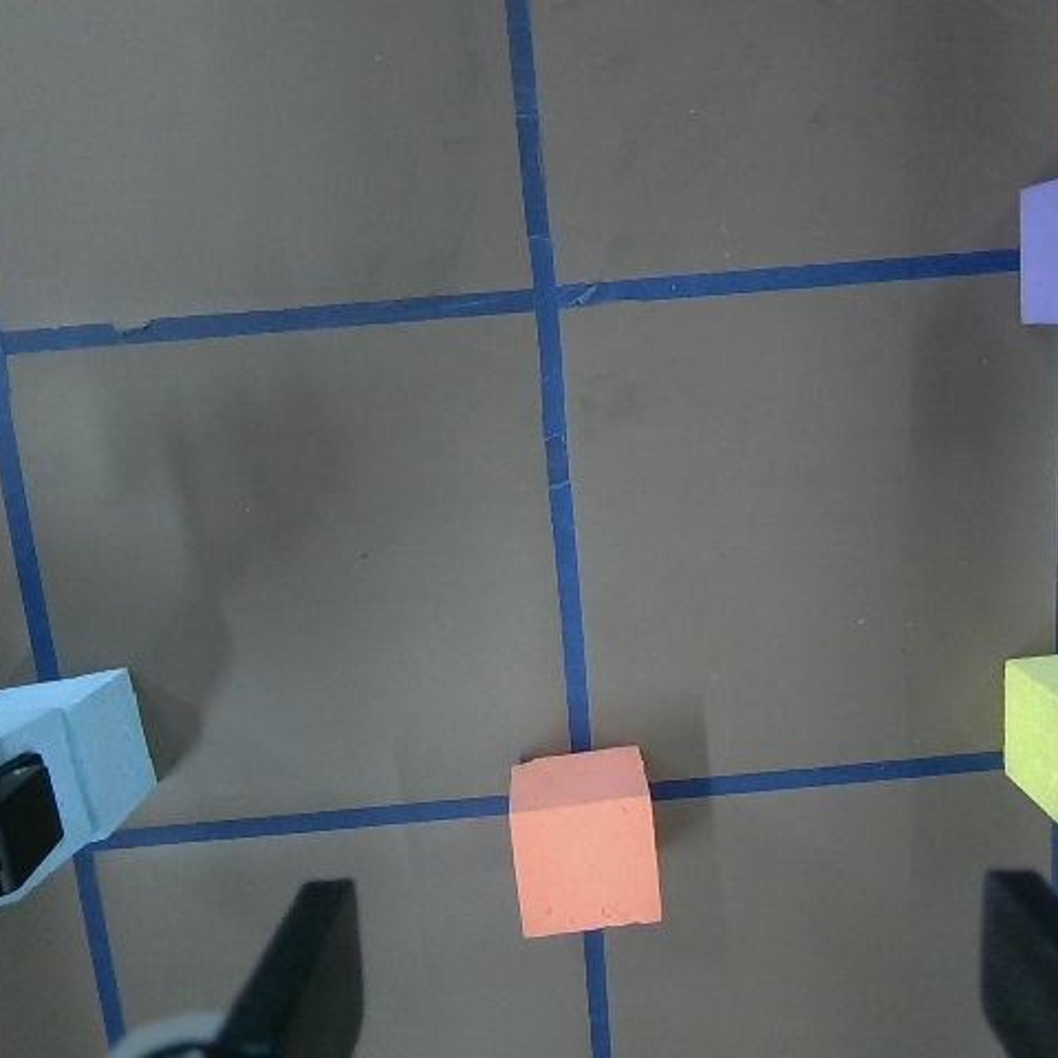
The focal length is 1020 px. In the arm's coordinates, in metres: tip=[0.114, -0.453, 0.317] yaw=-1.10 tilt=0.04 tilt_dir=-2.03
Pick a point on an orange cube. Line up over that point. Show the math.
Orange cube: at (585, 836)
Spot straight below the gripper: (598, 565)
Error right in the image ≈ -0.009 m
Error up in the image ≈ -0.109 m
Image right, in the arm's axes = (cos(yaw), sin(yaw)) = (cos(-1.10), sin(-1.10)) = (0.454, -0.891)
Image up, in the arm's axes = (-sin(yaw), cos(yaw)) = (0.891, 0.454)
Move = error right * image right + error up * image up = -0.009 * (0.454, -0.891) + (-0.109) * (0.891, 0.454) = (-0.101, -0.041) m
Goal = tip + move = (0.114, -0.453) + (-0.101, -0.041) = (0.013, -0.494) m
Length of the move = sqrt((-0.101)^2 + (-0.041)^2) = 0.109 m
Lined up before moving (within 0.02 m)? 0.109 >= 0.02, so no
